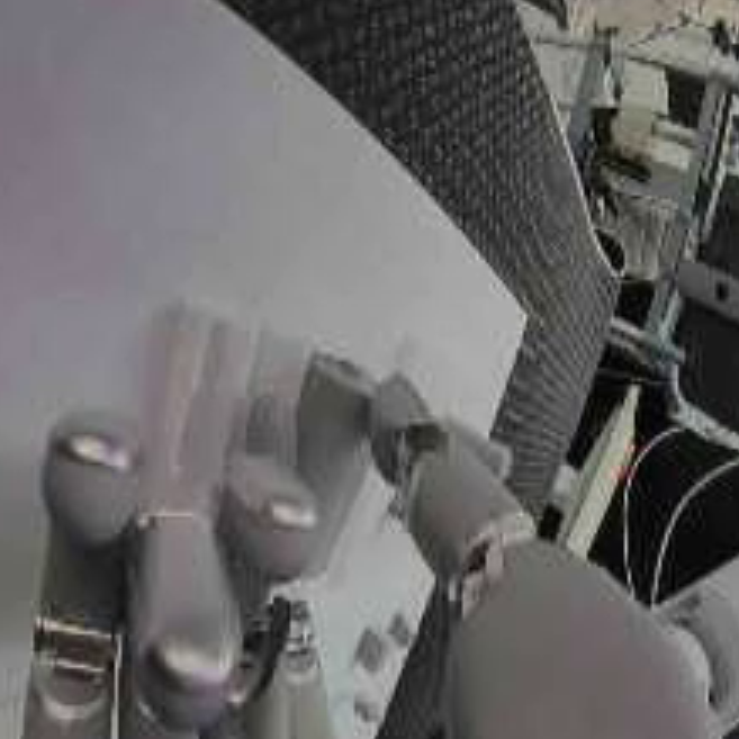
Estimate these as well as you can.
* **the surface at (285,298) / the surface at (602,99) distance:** 50.7 inches
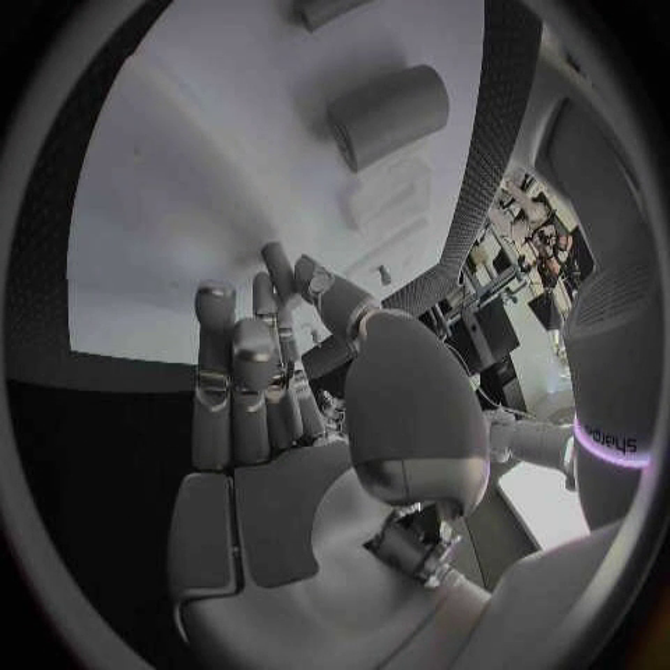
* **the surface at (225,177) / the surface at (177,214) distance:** 1.4 inches
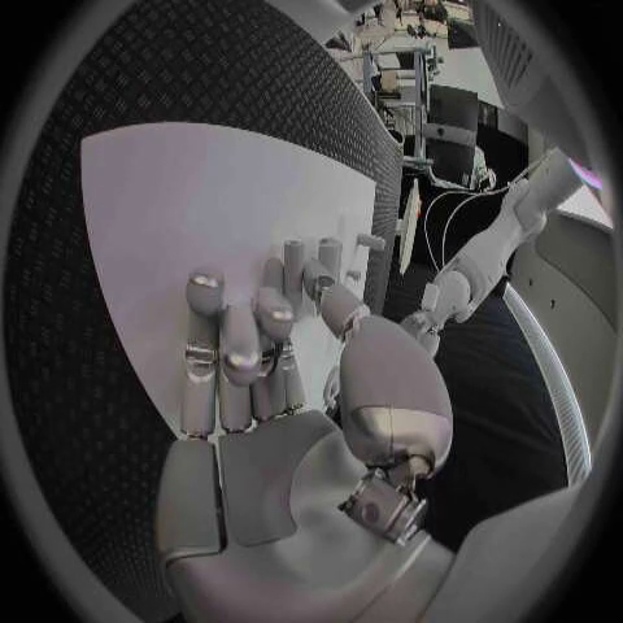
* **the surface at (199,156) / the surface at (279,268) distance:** 3.3 inches
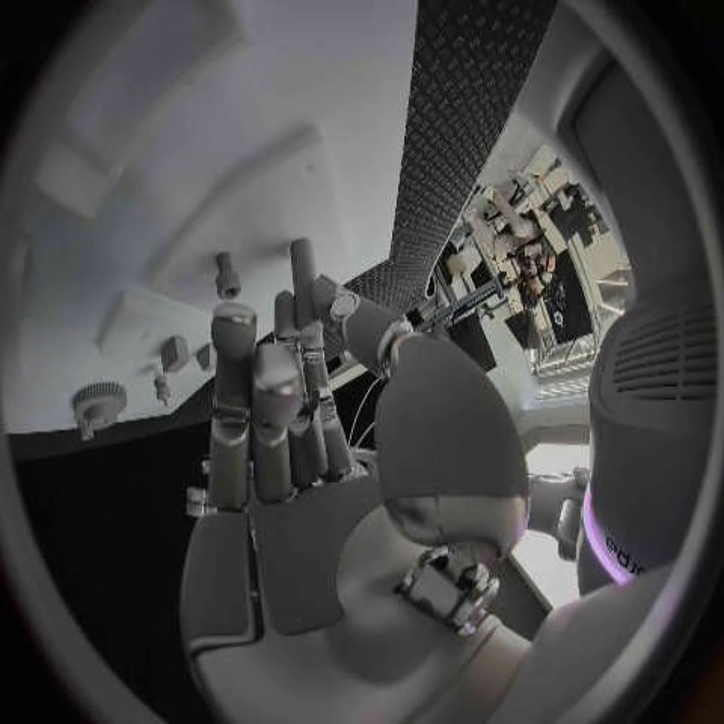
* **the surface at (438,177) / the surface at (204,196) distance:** 6.7 inches
